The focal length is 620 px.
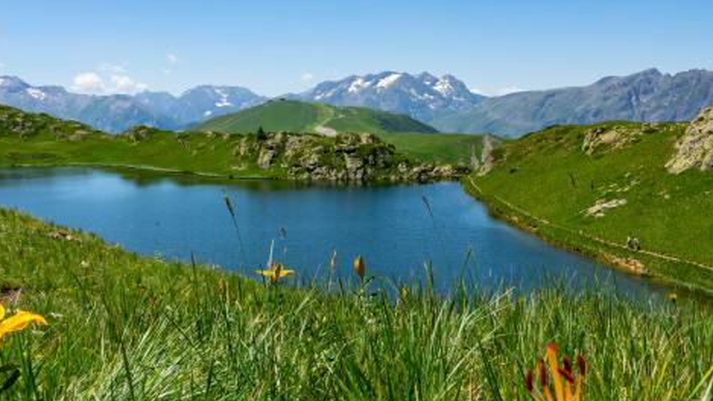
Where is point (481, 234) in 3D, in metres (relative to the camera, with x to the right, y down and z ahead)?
(14.62, 4.06, 73.62)

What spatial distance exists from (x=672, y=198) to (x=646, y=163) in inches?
490

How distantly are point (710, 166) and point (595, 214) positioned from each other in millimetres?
13378

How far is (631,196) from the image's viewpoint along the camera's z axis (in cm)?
7265

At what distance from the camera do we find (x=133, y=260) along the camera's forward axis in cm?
2273

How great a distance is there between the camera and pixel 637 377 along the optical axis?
349 centimetres

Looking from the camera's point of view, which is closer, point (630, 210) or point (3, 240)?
point (3, 240)

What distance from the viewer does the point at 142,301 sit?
22.0 feet

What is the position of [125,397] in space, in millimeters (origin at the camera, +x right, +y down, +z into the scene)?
(-1244, 1060, 3275)

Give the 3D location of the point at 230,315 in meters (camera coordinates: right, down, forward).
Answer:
(-0.97, 0.88, 4.73)

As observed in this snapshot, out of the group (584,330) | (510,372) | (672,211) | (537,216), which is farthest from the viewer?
(537,216)

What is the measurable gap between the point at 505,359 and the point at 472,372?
0.29 m

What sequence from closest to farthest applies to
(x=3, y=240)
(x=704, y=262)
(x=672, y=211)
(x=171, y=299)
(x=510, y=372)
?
(x=510, y=372), (x=171, y=299), (x=3, y=240), (x=704, y=262), (x=672, y=211)

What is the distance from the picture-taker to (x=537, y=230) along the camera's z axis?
73.7m

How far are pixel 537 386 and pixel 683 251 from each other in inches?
2409

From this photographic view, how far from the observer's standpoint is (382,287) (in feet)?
14.7

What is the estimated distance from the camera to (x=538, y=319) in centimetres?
512

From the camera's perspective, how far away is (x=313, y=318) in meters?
4.68

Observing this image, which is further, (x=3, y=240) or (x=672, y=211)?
(x=672, y=211)

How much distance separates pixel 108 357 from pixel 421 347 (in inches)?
88.8

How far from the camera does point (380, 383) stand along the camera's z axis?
128 inches

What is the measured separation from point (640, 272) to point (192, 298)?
53800 mm

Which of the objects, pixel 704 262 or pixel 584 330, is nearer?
pixel 584 330
